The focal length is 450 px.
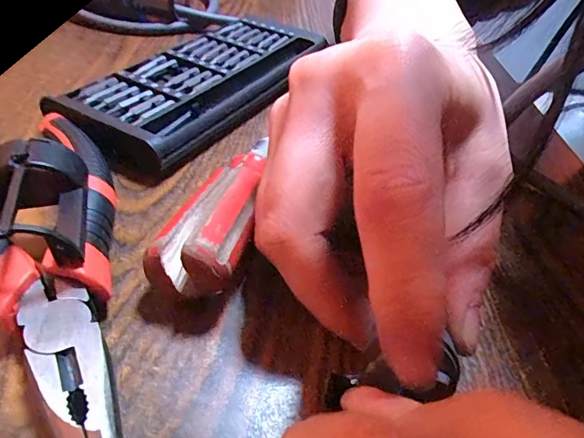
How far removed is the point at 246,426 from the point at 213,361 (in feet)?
0.069

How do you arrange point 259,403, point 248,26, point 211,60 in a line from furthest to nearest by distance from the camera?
point 248,26, point 211,60, point 259,403

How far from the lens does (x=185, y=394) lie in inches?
4.66

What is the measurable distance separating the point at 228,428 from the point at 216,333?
28 mm

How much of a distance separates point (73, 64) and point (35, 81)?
3.4cm

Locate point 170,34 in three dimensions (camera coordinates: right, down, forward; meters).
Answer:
(-0.077, -0.118, 0.287)

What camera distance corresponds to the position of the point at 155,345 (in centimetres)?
12.8

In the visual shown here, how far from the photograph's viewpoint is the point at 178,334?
5.18 inches

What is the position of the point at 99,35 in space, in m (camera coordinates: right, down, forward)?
(-0.119, -0.113, 0.279)

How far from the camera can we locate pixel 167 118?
0.196m

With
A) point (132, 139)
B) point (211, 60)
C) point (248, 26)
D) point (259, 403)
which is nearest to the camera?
point (259, 403)

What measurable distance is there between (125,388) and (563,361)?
0.127m

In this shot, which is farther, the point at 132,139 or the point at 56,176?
the point at 132,139

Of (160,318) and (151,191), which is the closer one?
(160,318)

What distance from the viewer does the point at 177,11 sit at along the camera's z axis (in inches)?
11.30

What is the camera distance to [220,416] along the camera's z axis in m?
0.115

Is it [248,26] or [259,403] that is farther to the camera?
[248,26]

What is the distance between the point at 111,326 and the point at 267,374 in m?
0.048

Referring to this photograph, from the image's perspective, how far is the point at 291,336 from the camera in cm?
13.6

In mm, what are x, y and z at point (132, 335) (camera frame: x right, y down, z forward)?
(-46, 33, 129)

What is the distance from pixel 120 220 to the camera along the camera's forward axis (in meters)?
0.162

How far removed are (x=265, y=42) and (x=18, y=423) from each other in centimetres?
22.5

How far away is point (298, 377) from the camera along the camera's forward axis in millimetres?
124
